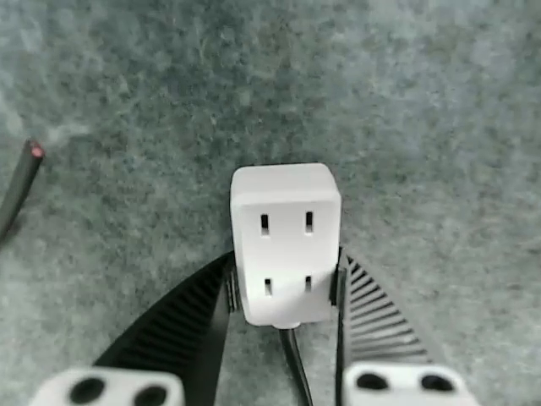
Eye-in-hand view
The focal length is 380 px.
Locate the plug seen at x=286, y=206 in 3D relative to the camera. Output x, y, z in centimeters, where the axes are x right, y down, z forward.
0.4, 0.1, 10.4
